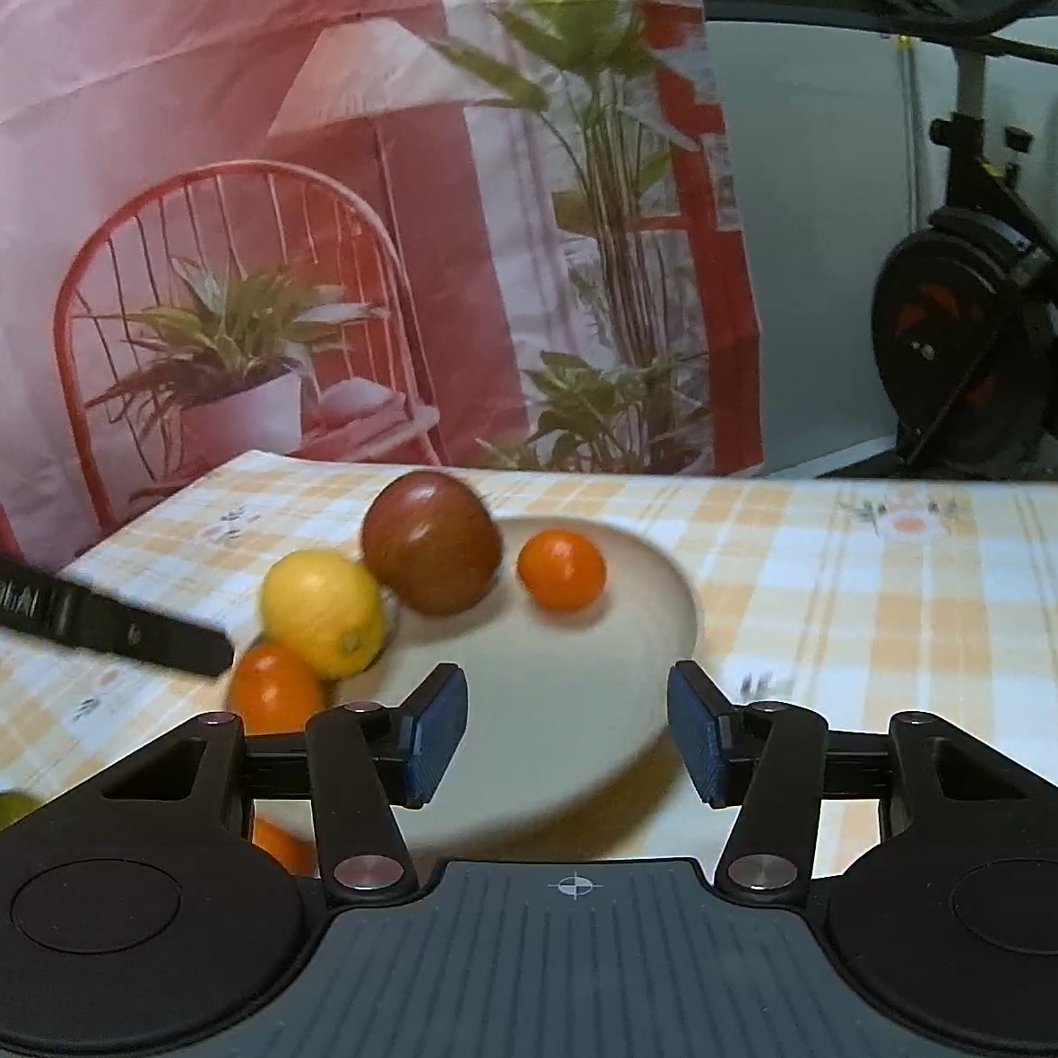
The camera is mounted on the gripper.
Set the gripper width for the brownish-red fruit at column 430, row 542: how wide is it? (Unit: centimetres)
Answer: roughly 6.6 centimetres
Tell me the width of the orange at column 560, row 566 in the real world. (Unit: centimetres)
Answer: roughly 3.5 centimetres
What is the distance between the orange at column 560, row 566 and the exercise bike at column 979, row 376, measured point to point? (Unit: centimetres)
Answer: roughly 108.4 centimetres
I'm trying to figure out if the exercise bike at column 979, row 376 or the orange at column 560, row 566 is closer to the camera. Which?
Answer: the orange
